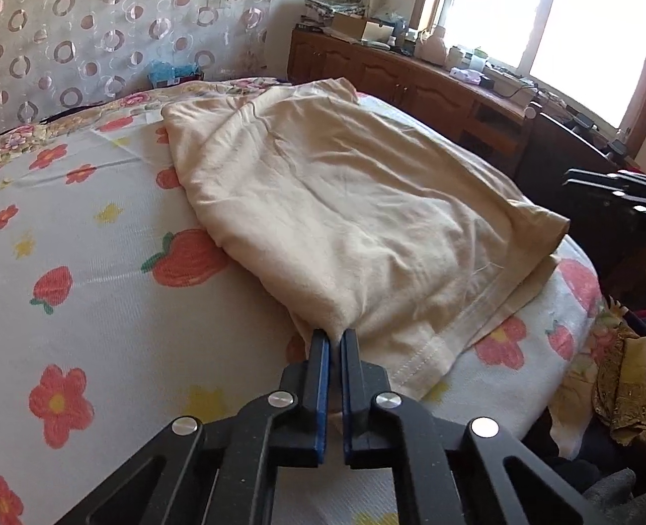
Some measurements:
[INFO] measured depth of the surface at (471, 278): 17.6 cm.
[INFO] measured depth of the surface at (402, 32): 138.0 cm.
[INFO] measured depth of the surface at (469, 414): 13.1 cm.
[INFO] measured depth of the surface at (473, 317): 16.6 cm.
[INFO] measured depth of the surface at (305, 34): 160.1 cm.
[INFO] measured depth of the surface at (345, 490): 10.2 cm.
